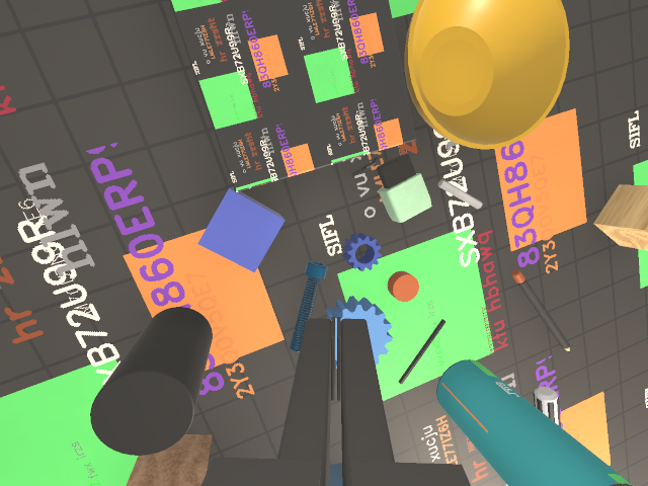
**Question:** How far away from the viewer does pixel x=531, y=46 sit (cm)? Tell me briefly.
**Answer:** 23.2 cm, roughly.

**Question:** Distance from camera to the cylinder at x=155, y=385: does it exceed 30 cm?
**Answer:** nope

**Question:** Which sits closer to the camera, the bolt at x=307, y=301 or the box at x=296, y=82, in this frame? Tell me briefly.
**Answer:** Going with the box.

